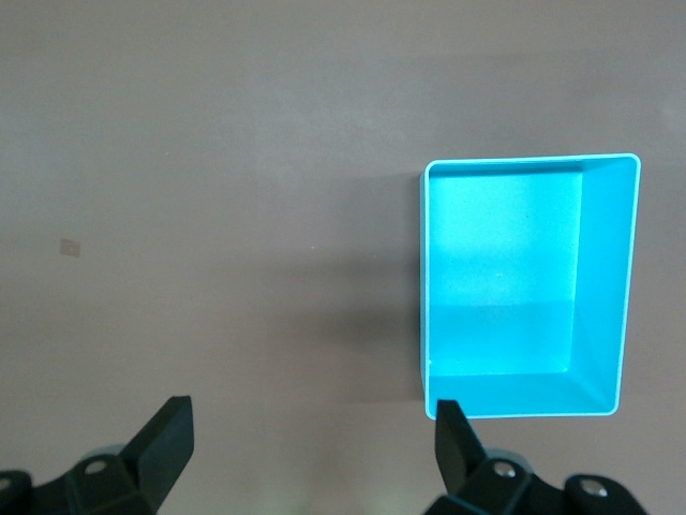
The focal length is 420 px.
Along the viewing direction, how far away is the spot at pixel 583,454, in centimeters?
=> 63.3 cm
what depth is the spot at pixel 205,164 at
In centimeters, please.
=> 56.9 cm
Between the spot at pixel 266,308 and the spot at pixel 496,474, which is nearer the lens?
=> the spot at pixel 496,474
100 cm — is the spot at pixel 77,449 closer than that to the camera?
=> yes
